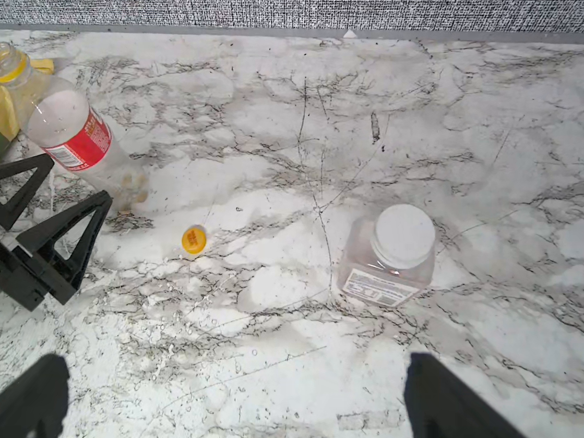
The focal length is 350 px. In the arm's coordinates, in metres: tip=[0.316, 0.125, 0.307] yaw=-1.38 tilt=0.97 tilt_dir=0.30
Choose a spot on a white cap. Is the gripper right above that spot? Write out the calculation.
White cap: pixel (403, 239)
Going straight down, the gripper lands at: (287, 385)
Gap right in the picture ≈ 0.090 m
Gap up in the picture ≈ 0.083 m
Picture right, in the arm's axes = (cos(yaw), sin(yaw)) = (cos(-1.38), sin(-1.38)) = (0.190, -0.982)
Picture up, in the arm's axes = (-sin(yaw), cos(yaw)) = (0.982, 0.190)
Move = gap right * picture right + gap up * picture up = 0.090 * (0.190, -0.982) + 0.083 * (0.982, 0.190) = (0.099, -0.073) m
Goal = tip + move = (0.316, 0.125) + (0.099, -0.073) = (0.415, 0.052) m
Distance to move = sqrt(0.099^2 + (-0.073)^2) = 0.123 m
Lined up (within 0.02 m)? 0.123 >= 0.02, so no
